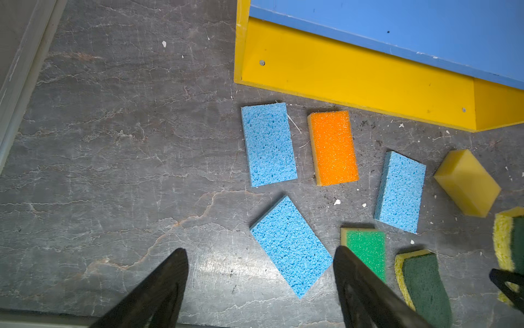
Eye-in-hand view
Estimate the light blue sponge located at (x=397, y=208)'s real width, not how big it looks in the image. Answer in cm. 7.9 cm.
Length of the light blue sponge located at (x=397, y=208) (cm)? 11.8 cm.
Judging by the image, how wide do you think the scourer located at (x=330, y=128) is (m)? 0.074 m.
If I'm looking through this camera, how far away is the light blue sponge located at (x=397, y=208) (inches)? 12.5 in.
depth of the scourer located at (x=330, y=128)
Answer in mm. 308 mm.
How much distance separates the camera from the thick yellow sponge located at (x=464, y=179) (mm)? 333 mm.
